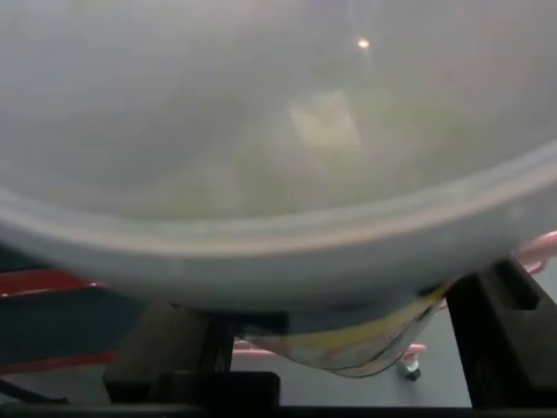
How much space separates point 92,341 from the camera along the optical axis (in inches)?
36.28

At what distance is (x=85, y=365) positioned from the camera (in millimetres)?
995

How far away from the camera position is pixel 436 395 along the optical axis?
3.316 ft

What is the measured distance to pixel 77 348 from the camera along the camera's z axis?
3.057 ft

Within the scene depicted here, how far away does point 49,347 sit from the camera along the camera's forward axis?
36.02 inches

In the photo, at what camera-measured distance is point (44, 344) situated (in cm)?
90.2

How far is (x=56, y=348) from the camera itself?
0.922m
